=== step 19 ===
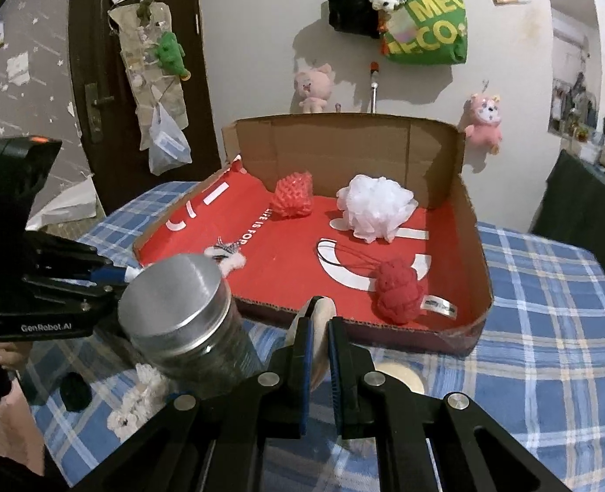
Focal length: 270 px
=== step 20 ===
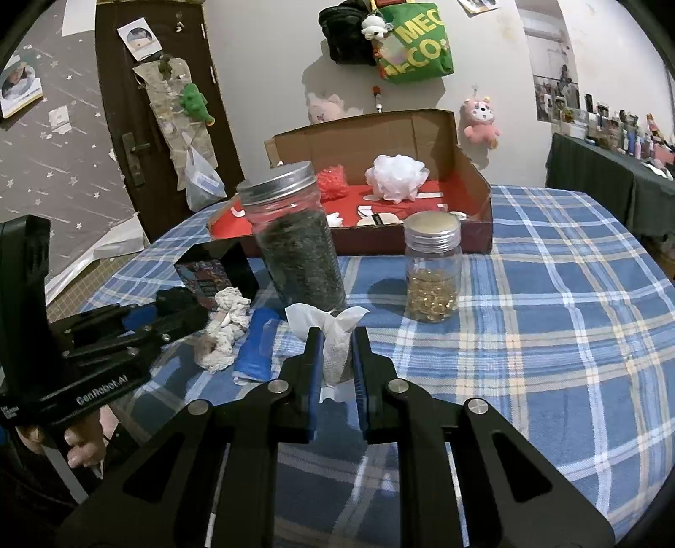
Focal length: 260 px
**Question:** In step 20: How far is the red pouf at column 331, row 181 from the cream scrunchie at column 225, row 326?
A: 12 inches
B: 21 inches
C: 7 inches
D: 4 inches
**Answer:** A: 12 inches

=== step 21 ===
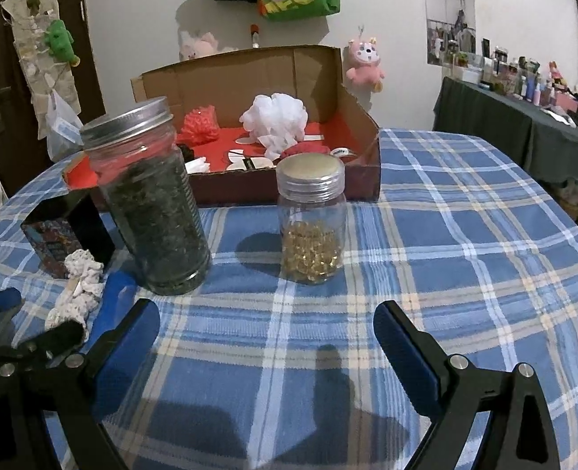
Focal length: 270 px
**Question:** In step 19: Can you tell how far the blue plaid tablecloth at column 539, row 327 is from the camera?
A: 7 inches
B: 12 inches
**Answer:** A: 7 inches

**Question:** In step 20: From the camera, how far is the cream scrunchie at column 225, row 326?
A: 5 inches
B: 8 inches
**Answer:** B: 8 inches

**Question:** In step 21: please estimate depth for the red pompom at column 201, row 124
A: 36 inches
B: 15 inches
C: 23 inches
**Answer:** B: 15 inches

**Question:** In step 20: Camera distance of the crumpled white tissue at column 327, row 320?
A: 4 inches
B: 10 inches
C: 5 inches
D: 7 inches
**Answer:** C: 5 inches

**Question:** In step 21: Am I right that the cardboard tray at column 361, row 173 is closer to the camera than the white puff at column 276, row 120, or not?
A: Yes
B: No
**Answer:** A: Yes

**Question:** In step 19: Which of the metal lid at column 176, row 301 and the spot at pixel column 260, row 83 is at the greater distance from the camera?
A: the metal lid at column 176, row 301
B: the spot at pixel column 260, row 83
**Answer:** B: the spot at pixel column 260, row 83

